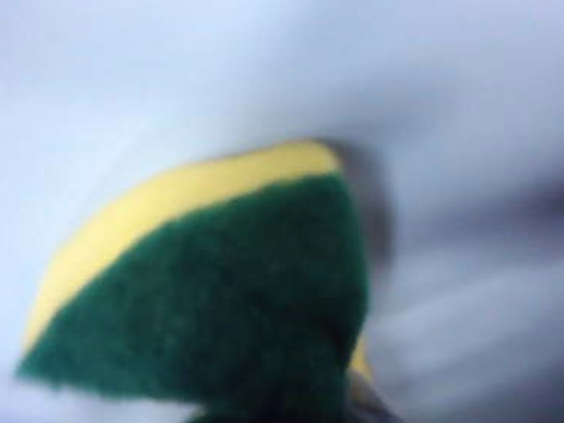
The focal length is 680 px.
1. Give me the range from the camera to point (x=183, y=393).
6 inches
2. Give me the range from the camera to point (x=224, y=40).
6 inches
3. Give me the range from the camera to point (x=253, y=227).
6 inches
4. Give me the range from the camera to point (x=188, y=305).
6 inches
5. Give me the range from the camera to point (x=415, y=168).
7 inches
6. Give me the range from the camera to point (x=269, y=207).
6 inches
